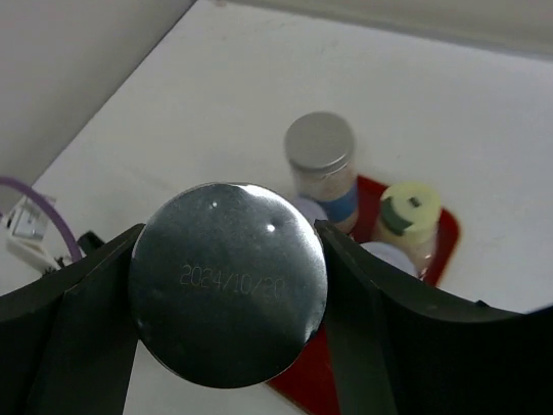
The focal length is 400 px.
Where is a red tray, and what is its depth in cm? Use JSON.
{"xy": [307, 382], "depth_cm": 38.1}
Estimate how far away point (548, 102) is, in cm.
47.5
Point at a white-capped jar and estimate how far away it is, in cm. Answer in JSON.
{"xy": [320, 145], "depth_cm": 34.3}
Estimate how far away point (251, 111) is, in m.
0.593
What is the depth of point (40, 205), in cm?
36.9
